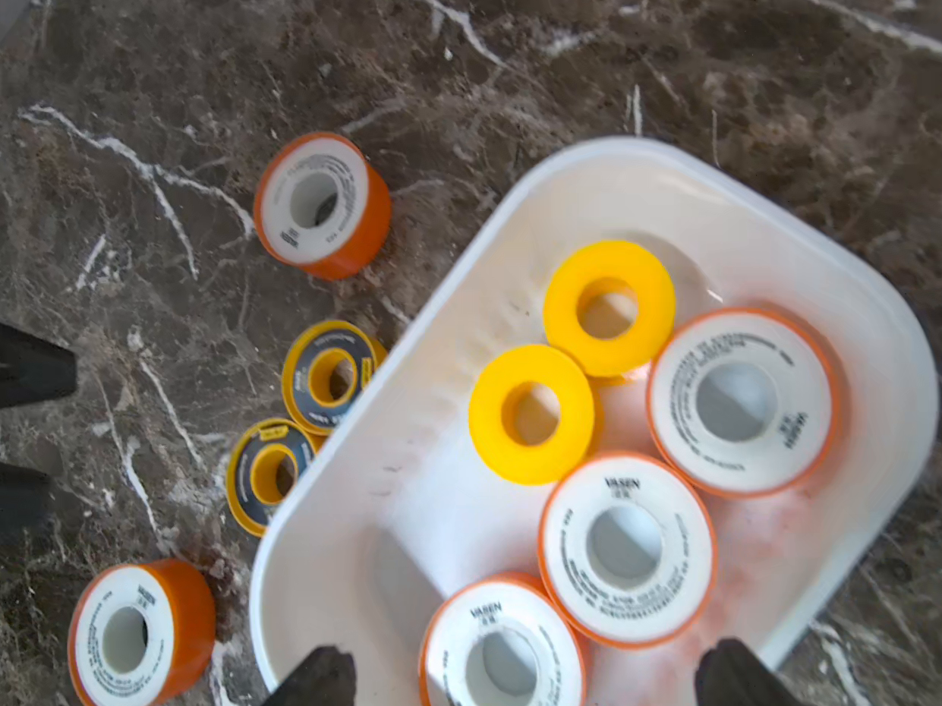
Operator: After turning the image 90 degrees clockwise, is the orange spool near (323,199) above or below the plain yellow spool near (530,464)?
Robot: Above
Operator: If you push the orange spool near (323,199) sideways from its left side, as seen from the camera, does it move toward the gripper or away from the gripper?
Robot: Toward the gripper
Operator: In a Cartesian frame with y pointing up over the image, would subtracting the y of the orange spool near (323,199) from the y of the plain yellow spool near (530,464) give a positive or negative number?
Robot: Negative
